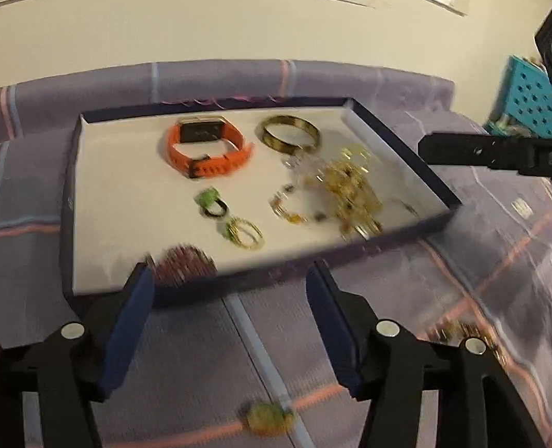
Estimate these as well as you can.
Prompt: Who is nearer to the camera, pixel (223, 303) or the small yellow-green trinket at pixel (267, 420)? Tell me briefly.
Response: the small yellow-green trinket at pixel (267, 420)

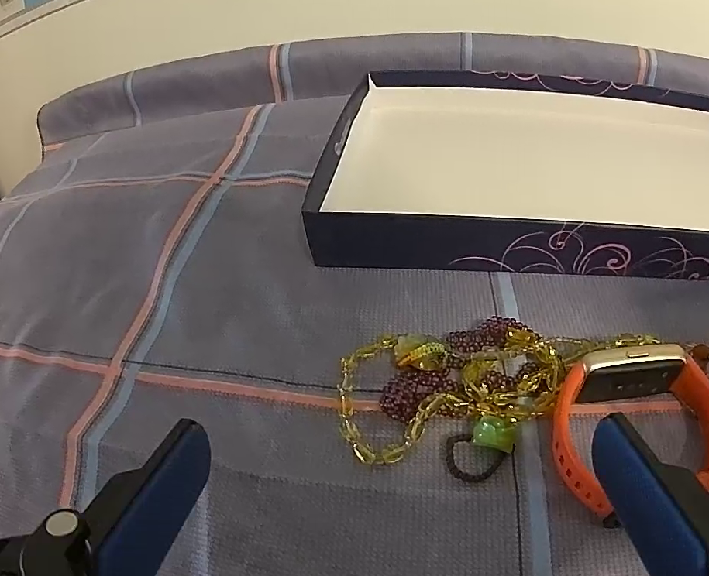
Prompt: Who is nearer to the camera, the purple plaid bed at pixel (32, 330) or the orange watch at pixel (642, 407)? Tell me briefly.
Response: the orange watch

